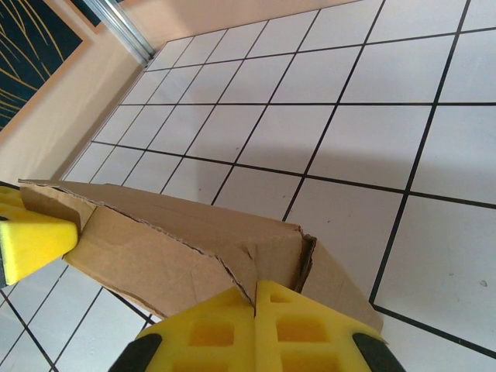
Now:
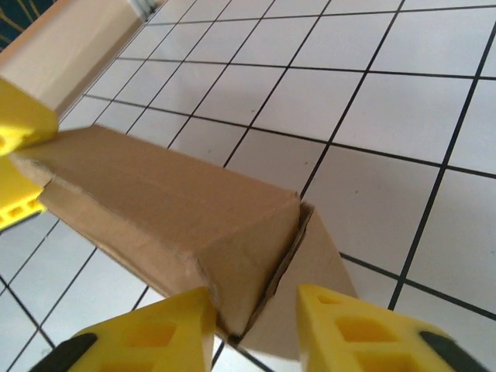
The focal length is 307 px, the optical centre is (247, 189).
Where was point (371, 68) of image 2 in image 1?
[341, 100]
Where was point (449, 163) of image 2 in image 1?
[412, 189]
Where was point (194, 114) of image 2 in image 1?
[187, 154]
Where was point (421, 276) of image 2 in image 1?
[390, 301]
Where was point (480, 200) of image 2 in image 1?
[440, 224]
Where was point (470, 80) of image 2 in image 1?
[429, 107]
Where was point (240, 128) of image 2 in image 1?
[226, 165]
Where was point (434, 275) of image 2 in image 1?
[399, 300]
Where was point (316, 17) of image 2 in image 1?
[292, 54]
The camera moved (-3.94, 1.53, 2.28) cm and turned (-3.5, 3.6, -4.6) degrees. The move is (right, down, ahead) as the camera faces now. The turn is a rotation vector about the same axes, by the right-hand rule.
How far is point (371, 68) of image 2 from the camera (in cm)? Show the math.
Same point in image 1: (341, 100)
Lens distortion: small
With the camera's turn undone = (341, 100) rotated by (3.5, -3.6, 4.6) degrees = (329, 88)
Parallax in x = 329 - 371 = -42 px
Pixels from centre = 329 - 247 = 82 px
Depth = (focal length * move right - pixels from centre * move ahead) / parallax = (307 * (-3.94) - 82 * 2.28) / (-42) = (-1209.58 - 186.96) / (-42) = -1396.54 / (-42) = 33.3 cm
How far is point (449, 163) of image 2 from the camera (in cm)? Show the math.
Same point in image 1: (412, 189)
Lens distortion: small
With the camera's turn undone = (412, 189) rotated by (3.5, -3.6, 4.6) degrees = (388, 183)
Parallax in x = 388 - 449 = -61 px
Pixels from centre = 388 - 247 = 141 px
Depth = (focal length * move right - pixels from centre * move ahead) / parallax = (307 * (-3.94) - 141 * 2.28) / (-61) = (-1209.58 - 321.48) / (-61) = -1531.06 / (-61) = 25.1 cm
